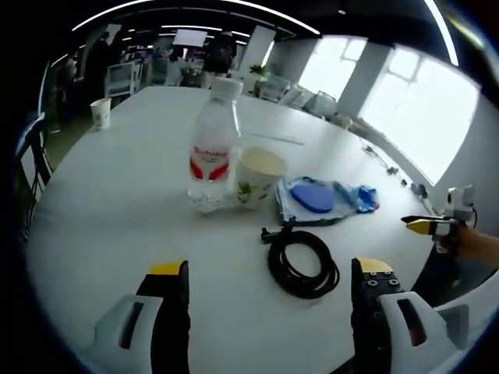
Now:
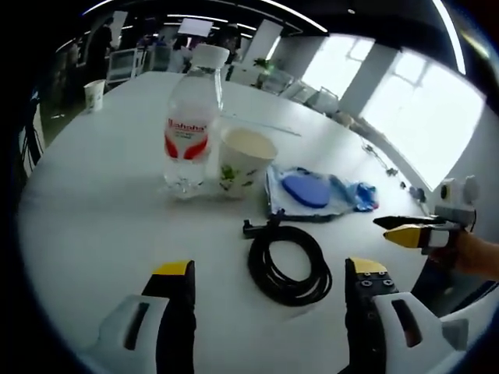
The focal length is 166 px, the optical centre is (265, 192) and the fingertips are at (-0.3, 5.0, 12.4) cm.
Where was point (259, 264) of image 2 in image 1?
[278, 264]
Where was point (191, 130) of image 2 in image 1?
[215, 156]
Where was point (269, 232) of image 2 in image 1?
[284, 237]
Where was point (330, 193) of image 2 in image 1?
[334, 198]
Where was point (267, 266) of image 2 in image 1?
[285, 266]
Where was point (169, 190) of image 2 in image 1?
[193, 205]
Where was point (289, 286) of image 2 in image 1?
[304, 281]
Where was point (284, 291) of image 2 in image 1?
[299, 286]
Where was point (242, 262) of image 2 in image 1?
[262, 264]
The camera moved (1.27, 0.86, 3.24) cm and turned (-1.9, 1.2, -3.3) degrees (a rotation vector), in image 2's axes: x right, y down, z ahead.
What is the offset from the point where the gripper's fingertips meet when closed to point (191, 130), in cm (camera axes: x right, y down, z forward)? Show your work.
In image 1: (215, 156)
Lens distortion: too large to triangulate
Estimated depth ≈ 13.1 cm
Right of the camera ≈ -6.7 cm
Down from the camera ≈ -5.6 cm
Offset = (right, down, depth) − fingertips = (-6.7, -5.6, 13.1) − (-0.3, 5.0, 12.4) = (-6.4, -10.6, 0.7) cm
If I closed now, would that point be between the fingertips? no
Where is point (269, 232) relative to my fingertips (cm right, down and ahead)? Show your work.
In image 1: (284, 237)
Lens distortion: small
Without the rotation = (284, 237) rotated by (1.9, -1.2, 3.3) degrees = (278, 232)
Parallax in x = 278 − 269 = 9 px, too small to triangulate
Estimated depth ≈ 19.5 cm
Right of the camera ≈ 0.4 cm
Down from the camera ≈ 4.9 cm
Offset = (right, down, depth) − fingertips = (0.4, 4.9, 19.5) − (-0.3, 5.0, 12.4) = (0.7, -0.1, 7.1) cm
If I closed now, would that point be between the fingertips? no
